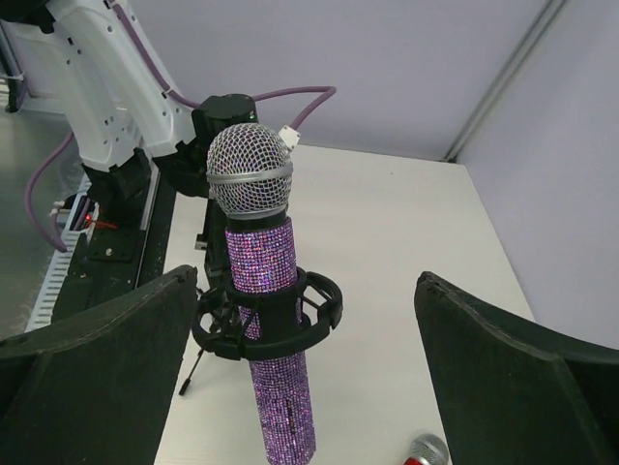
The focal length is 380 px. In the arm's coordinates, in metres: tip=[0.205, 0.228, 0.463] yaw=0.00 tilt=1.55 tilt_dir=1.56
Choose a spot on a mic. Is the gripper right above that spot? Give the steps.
Mic: at (248, 165)
Where the gripper would land: (270, 349)
Offset right in the image ≈ -0.028 m
Offset up in the image ≈ 0.075 m
Image right, in the arm's axes = (cos(yaw), sin(yaw)) = (cos(0.00), sin(0.00)) = (1.000, 0.000)
Image up, in the arm's axes = (-sin(yaw), cos(yaw)) = (0.000, 1.000)
Move = offset right × image right + offset up × image up = -0.028 × (1.000, 0.000) + 0.075 × (0.000, 1.000) = (-0.028, 0.075) m
Goal = tip + move = (0.205, 0.228) + (-0.028, 0.075) = (0.177, 0.303) m
Distance to move = √((-0.028)² + 0.075²) = 0.080 m
Lined up (within 0.02 m)? 0.080 ≥ 0.02, so no
